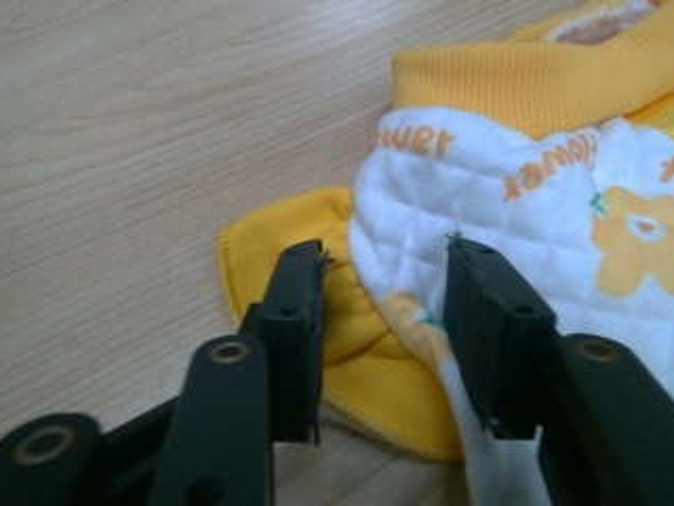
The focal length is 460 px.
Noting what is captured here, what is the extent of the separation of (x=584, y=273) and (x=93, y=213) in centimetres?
12.4

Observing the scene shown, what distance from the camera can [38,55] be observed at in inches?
6.06

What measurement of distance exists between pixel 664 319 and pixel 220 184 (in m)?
0.111

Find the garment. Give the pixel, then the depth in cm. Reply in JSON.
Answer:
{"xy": [567, 180], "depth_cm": 9.2}

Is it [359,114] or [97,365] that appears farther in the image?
[359,114]

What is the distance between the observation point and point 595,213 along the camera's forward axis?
0.092 meters

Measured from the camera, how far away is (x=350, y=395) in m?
0.098

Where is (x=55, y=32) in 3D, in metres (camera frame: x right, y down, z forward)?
(-0.098, -0.077, 0.158)

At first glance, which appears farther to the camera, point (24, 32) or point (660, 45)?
point (24, 32)

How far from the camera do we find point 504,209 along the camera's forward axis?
0.092m

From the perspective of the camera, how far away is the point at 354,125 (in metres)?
0.138

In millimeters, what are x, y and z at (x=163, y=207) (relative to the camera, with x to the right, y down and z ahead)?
(-49, -13, 128)

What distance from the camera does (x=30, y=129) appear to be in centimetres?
14.1

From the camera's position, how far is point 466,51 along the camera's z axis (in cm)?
10.0

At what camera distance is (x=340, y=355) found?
0.093 m

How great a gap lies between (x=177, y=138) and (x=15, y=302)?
62mm

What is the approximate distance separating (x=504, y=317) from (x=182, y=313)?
0.080 meters

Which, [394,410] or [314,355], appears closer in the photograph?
[314,355]
